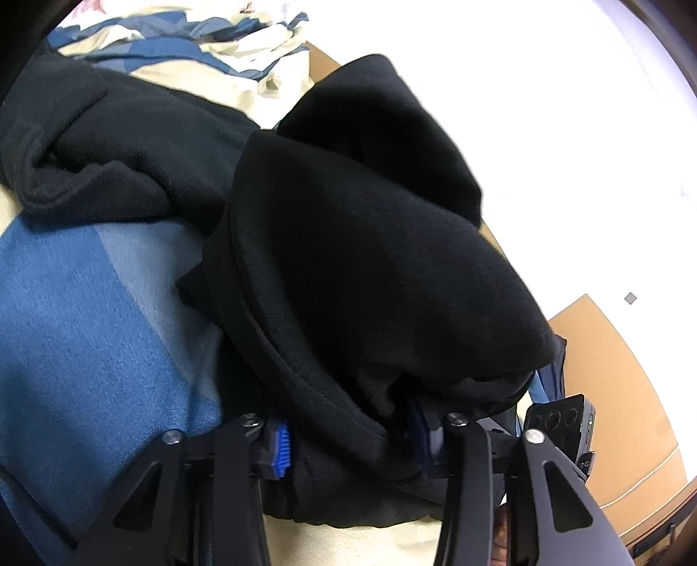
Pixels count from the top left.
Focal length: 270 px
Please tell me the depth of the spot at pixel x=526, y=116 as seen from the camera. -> The camera is 60.5 centimeters from the spot at pixel x=526, y=116.
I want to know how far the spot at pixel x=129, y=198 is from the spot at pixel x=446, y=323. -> About 13.9 centimeters.
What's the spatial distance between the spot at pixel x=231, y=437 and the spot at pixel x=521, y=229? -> Estimated: 109.3 centimeters.
